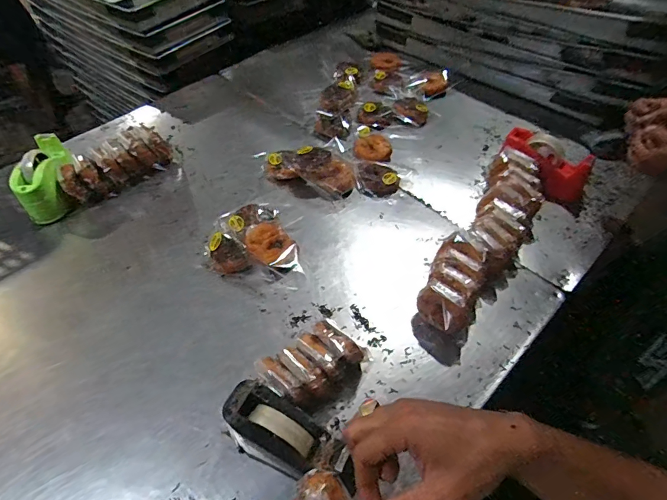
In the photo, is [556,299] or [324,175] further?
[324,175]

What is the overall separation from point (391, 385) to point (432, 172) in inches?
20.79

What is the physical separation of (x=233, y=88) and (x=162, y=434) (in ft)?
3.28

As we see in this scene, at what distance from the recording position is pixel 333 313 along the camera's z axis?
2.474 ft

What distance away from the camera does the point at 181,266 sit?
821mm

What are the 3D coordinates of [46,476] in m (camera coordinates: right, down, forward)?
(-0.417, 0.330, 0.587)

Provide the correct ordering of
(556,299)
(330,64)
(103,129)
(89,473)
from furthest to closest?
(330,64) > (103,129) > (556,299) > (89,473)

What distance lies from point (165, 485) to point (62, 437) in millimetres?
184

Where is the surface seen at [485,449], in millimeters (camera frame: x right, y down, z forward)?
(111, 146, 294)

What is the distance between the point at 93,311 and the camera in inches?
30.38

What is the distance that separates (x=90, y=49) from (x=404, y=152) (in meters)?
1.28

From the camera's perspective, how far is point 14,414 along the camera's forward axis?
2.132ft

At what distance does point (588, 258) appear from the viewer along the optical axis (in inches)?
31.96

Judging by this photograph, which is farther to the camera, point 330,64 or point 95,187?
point 330,64

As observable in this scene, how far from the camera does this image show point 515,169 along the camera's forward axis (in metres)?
0.83

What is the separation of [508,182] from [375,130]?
14.69 inches

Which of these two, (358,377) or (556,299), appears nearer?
(358,377)

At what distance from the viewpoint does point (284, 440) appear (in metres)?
0.53

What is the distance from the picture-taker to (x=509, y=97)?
3.859 ft

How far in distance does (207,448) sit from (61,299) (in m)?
0.43

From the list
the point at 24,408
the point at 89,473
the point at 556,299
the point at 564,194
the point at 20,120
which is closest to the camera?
the point at 89,473

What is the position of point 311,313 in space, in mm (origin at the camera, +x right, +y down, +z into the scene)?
(-40, 118, 751)

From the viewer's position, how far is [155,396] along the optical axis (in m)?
0.67
